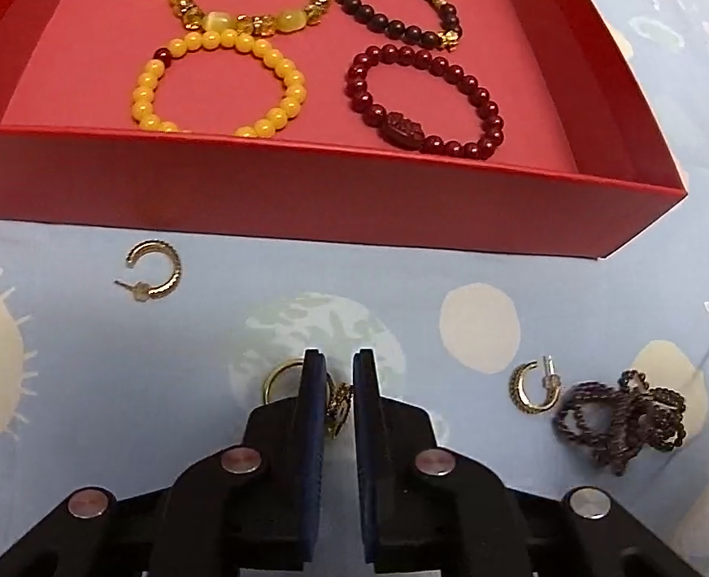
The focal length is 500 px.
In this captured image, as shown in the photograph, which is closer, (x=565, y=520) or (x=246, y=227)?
(x=565, y=520)

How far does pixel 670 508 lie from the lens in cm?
14.9

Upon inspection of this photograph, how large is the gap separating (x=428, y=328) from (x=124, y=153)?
102 millimetres

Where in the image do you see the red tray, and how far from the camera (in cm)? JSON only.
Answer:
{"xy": [289, 214], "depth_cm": 14.0}

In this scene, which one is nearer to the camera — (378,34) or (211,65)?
(211,65)

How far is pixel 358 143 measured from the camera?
6.91 inches

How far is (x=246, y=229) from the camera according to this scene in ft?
0.48

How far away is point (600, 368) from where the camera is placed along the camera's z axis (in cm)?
16.5

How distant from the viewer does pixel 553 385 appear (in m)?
0.16

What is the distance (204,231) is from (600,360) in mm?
144

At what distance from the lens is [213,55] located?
17.7 centimetres

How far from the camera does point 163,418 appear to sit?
5.00 inches

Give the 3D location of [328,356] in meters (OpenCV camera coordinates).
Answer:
(-0.007, 0.020, 0.145)

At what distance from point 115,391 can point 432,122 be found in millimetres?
149

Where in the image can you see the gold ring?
(285, 381)

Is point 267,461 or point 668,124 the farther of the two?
point 668,124

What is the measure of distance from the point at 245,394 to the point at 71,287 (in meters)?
0.06

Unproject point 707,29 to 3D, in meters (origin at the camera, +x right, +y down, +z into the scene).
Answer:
(0.337, -0.229, 0.335)

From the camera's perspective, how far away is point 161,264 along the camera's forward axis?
0.14 m
